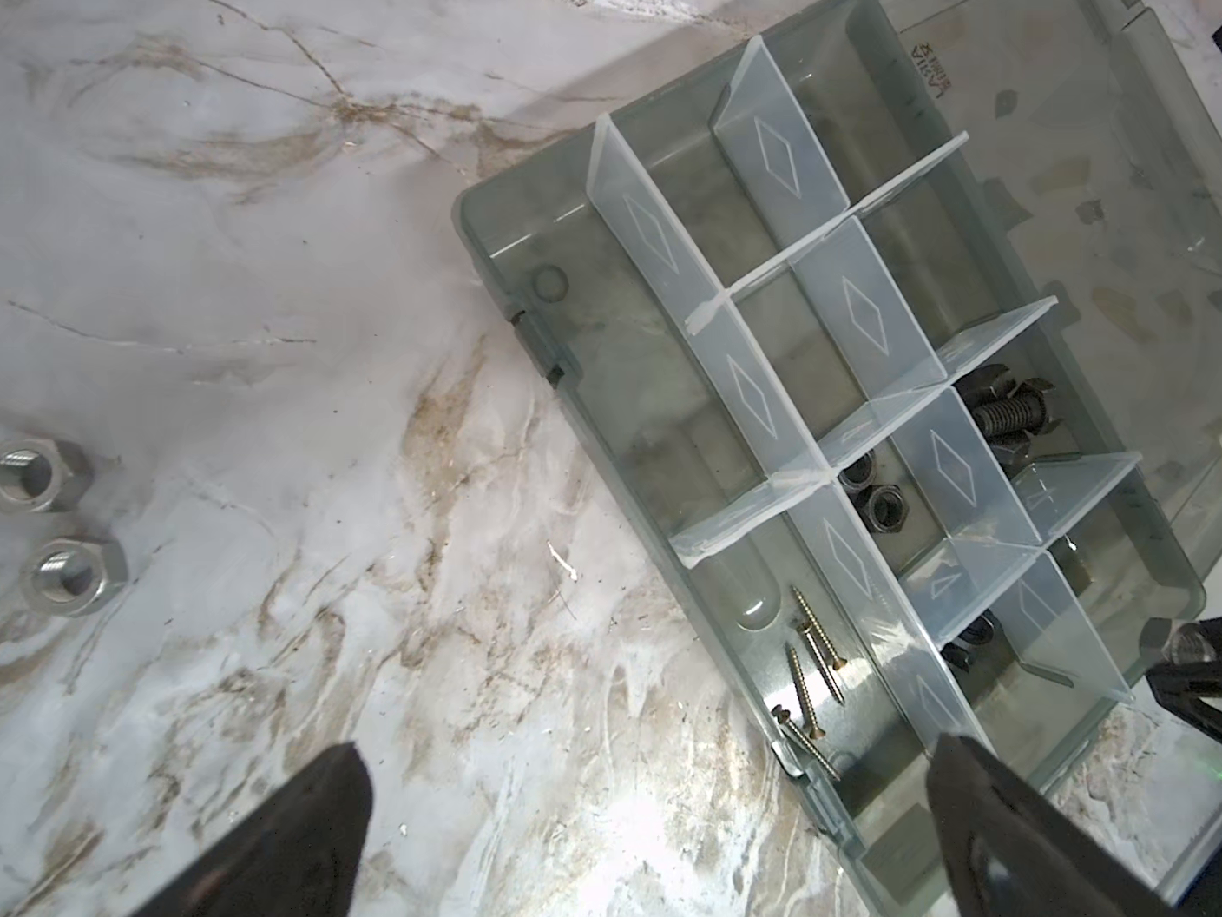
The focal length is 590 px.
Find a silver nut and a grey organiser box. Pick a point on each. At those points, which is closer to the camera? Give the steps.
Silver nut: pixel (76, 569), depth ≈ 20.8 cm
Grey organiser box: pixel (938, 186), depth ≈ 26.5 cm
Compare the depths: 20.8 < 26.5
Closer: silver nut
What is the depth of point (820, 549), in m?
0.259
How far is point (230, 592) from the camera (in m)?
0.218
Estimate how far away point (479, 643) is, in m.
0.236
